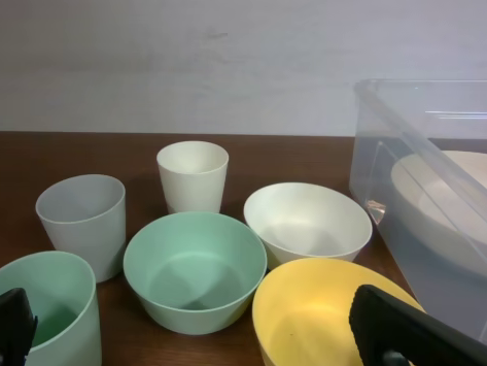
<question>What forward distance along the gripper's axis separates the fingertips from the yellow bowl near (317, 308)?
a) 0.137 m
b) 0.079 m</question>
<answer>a</answer>
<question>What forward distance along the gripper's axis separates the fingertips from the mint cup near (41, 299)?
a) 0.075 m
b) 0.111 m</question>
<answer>b</answer>
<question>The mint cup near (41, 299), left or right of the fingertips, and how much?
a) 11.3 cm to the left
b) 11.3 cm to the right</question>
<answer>a</answer>
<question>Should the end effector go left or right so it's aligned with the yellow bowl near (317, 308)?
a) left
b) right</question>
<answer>b</answer>
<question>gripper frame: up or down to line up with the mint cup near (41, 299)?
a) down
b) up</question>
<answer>a</answer>
